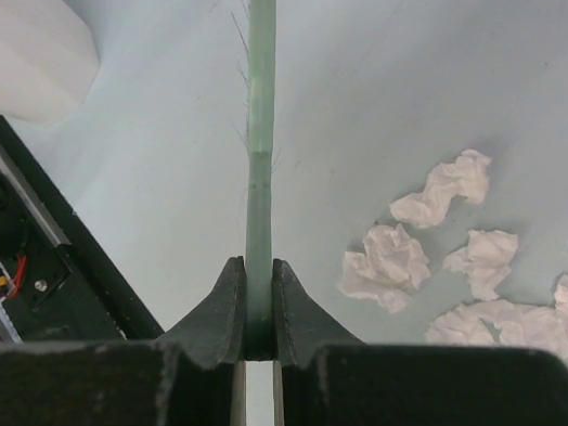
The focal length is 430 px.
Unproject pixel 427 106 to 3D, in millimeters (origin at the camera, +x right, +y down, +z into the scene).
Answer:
(144, -107, 433)

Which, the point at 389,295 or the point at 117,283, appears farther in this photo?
the point at 117,283

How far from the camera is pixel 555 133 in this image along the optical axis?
39.6cm

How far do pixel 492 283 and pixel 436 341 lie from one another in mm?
73

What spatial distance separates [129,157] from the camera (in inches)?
20.60

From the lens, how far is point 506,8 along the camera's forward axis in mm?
430

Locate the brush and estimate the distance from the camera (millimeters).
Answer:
(260,87), 155 millimeters

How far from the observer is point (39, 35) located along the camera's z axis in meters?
0.464

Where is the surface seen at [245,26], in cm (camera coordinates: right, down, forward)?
(-4.7, -22.4, 51.0)

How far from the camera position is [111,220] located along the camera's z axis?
515 millimetres

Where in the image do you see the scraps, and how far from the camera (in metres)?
(387,266), 0.413 metres

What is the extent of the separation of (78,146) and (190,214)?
19.8 cm

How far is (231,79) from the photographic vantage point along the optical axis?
0.502 metres

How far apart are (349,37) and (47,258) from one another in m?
0.451

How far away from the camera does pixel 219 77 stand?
1.664 ft

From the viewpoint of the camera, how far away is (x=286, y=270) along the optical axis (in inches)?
5.09

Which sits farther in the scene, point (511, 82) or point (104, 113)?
point (104, 113)

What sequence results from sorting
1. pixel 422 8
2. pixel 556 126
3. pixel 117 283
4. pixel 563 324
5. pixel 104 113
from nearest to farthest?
pixel 563 324, pixel 556 126, pixel 422 8, pixel 117 283, pixel 104 113

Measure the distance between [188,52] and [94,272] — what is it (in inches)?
11.77
